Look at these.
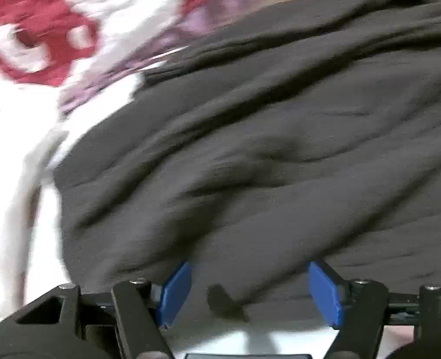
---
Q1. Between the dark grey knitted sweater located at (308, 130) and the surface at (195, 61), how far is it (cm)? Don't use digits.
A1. Fifteen centimetres

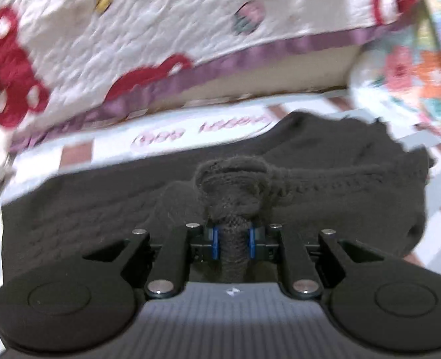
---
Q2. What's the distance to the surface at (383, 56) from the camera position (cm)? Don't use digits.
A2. Fifty-seven centimetres

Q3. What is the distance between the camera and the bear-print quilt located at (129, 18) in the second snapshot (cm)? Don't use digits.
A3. Thirty-five centimetres

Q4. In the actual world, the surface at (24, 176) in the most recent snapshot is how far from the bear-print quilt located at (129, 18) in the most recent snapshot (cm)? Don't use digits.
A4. Thirty-four centimetres

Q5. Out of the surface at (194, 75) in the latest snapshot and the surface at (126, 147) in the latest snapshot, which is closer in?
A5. The surface at (126, 147) in the latest snapshot

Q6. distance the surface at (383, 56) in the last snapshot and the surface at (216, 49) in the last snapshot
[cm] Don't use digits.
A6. Fifty-three centimetres

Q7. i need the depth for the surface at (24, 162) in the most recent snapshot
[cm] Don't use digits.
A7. Thirty-seven centimetres

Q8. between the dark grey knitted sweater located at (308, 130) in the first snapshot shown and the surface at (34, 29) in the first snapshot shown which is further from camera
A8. The surface at (34, 29) in the first snapshot shown

